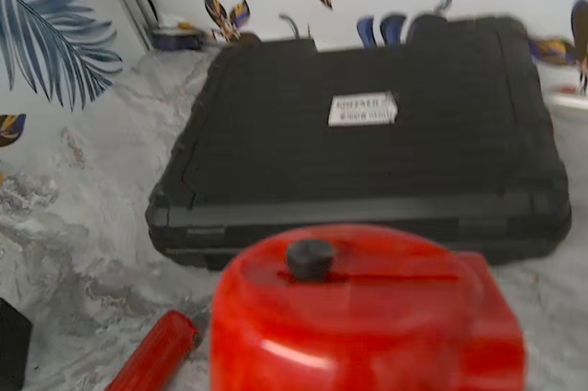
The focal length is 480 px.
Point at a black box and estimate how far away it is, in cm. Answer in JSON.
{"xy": [436, 161], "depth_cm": 40.7}
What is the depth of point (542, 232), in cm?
39.0
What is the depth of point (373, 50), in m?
0.532
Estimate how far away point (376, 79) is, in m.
0.494
